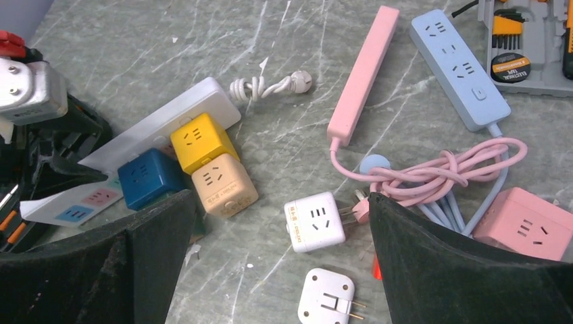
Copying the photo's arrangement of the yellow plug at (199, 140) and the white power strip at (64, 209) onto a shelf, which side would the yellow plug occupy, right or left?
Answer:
right
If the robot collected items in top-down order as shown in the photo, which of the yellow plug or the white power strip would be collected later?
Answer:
the white power strip
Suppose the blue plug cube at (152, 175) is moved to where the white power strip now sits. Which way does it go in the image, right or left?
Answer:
left
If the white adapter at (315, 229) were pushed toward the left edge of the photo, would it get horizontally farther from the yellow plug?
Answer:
no
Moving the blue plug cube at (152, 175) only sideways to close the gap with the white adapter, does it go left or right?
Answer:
right
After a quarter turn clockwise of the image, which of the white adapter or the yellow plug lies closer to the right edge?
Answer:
the yellow plug
